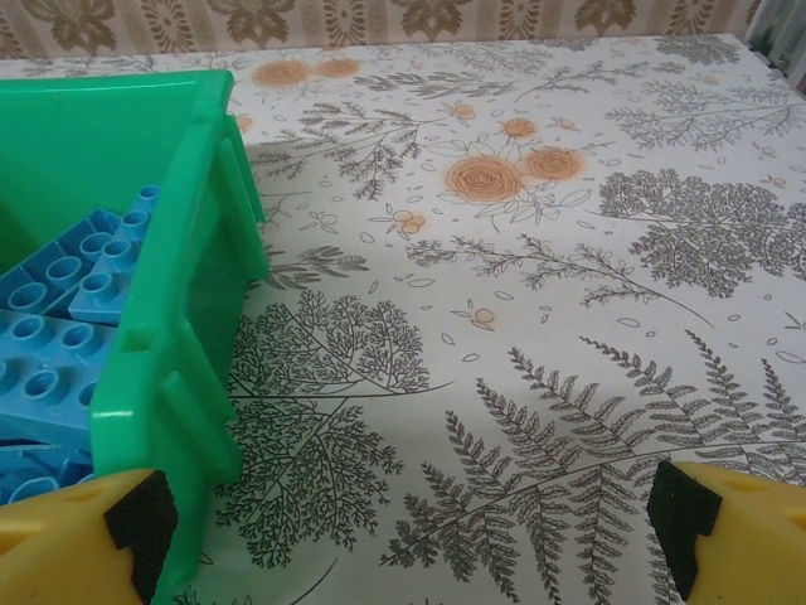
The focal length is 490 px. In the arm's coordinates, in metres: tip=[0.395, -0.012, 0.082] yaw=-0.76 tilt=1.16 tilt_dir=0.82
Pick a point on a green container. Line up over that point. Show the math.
Green container: at (91, 139)
Where the gripper would land: (417, 575)
Offset right in the image: about -0.120 m
Offset up in the image: about 0.135 m
Image right, in the arm's axes = (cos(yaw), sin(yaw)) = (cos(-0.76), sin(-0.76)) = (0.725, -0.689)
Image up, in the arm's axes = (-sin(yaw), cos(yaw)) = (0.689, 0.725)
Move = offset right * image right + offset up * image up = -0.120 * (0.725, -0.689) + 0.135 * (0.689, 0.725) = (0.006, 0.181) m
Goal = tip + move = (0.395, -0.012) + (0.006, 0.181) = (0.401, 0.169) m
Length of the move = sqrt(0.006^2 + 0.181^2) = 0.181 m
Lined up before the move (within 0.02 m)? 0.181 >= 0.02, so no
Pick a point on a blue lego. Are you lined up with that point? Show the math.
Blue lego: at (52, 358)
Where the gripper would land: (417, 575)
Offset right in the image: about -0.102 m
Offset up in the image: about 0.046 m
Image right, in the arm's axes = (cos(yaw), sin(yaw)) = (cos(-0.76), sin(-0.76)) = (0.725, -0.689)
Image up, in the arm's axes = (-sin(yaw), cos(yaw)) = (0.689, 0.725)
Move = offset right * image right + offset up * image up = -0.102 * (0.725, -0.689) + 0.046 * (0.689, 0.725) = (-0.042, 0.104) m
Goal = tip + move = (0.395, -0.012) + (-0.042, 0.104) = (0.353, 0.092) m
Length of the move = sqrt((-0.042)^2 + 0.104^2) = 0.112 m
Lined up (within 0.02 m)? 0.112 >= 0.02, so no
